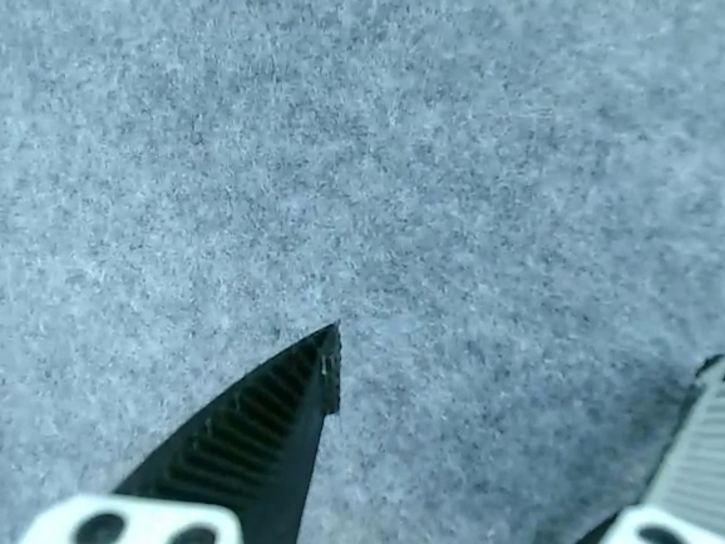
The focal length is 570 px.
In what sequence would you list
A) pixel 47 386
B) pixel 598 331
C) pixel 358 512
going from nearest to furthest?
pixel 598 331 → pixel 358 512 → pixel 47 386

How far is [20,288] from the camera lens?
0.575 feet

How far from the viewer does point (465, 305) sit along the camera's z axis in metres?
0.132

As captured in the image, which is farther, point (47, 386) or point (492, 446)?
point (47, 386)

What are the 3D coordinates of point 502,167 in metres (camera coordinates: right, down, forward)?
(0.032, -0.024, 0.128)

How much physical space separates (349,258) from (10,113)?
0.118 meters

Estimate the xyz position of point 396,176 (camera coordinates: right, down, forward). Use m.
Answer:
(0.008, -0.023, 0.136)

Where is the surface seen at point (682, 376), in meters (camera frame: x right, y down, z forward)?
(0.067, 0.022, 0.118)

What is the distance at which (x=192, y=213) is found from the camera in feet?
0.507

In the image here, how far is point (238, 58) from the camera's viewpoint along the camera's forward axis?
14.8 cm

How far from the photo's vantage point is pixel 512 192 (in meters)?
0.128

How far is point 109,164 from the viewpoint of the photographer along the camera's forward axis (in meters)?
0.163

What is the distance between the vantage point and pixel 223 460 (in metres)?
0.090

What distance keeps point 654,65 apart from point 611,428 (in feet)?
0.253

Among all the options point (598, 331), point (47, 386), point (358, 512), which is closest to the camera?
point (598, 331)

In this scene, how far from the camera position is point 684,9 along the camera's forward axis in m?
0.115

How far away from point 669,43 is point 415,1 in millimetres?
56

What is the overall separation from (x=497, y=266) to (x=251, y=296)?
64 millimetres

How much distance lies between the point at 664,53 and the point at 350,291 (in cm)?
8.6

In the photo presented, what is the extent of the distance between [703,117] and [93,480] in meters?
0.184

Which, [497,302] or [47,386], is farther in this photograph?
[47,386]

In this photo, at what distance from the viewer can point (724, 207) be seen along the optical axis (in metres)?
0.115

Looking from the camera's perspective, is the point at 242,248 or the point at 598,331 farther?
the point at 242,248
